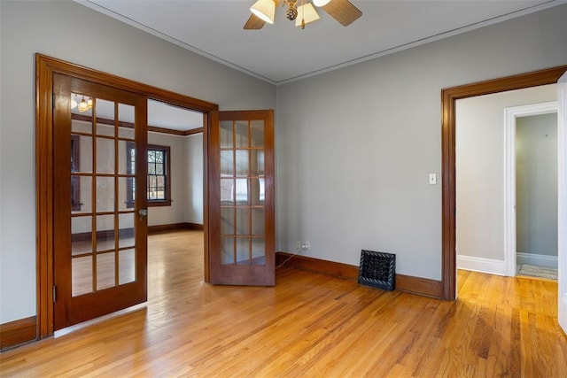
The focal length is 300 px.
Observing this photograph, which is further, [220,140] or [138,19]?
[220,140]

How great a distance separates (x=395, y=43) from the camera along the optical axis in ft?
10.7

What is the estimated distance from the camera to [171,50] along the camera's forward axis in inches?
124

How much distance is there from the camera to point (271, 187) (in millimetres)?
3553

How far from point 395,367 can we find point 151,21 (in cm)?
347

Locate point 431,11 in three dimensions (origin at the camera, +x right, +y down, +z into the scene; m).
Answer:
(1.32, -1.59, 2.65)

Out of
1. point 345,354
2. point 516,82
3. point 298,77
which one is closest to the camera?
point 345,354

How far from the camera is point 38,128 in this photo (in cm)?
227

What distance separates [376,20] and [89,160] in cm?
289

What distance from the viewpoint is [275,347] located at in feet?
7.13

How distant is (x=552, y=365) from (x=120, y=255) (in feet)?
11.2

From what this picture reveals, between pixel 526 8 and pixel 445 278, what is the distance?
8.54 ft

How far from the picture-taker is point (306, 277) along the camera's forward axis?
3877 mm

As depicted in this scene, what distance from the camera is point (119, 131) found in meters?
2.77

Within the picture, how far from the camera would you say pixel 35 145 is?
7.45ft

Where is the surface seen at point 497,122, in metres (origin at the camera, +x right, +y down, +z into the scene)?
(2.82, -0.88, 3.92)

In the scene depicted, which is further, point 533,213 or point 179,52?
point 533,213

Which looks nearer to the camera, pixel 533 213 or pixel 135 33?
pixel 135 33

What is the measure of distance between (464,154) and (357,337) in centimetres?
320

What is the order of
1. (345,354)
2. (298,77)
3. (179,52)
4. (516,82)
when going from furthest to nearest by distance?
(298,77) → (179,52) → (516,82) → (345,354)

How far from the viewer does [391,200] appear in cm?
348

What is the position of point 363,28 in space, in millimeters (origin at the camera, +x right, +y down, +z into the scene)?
(793, -1586, 2945)

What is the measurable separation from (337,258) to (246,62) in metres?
2.78
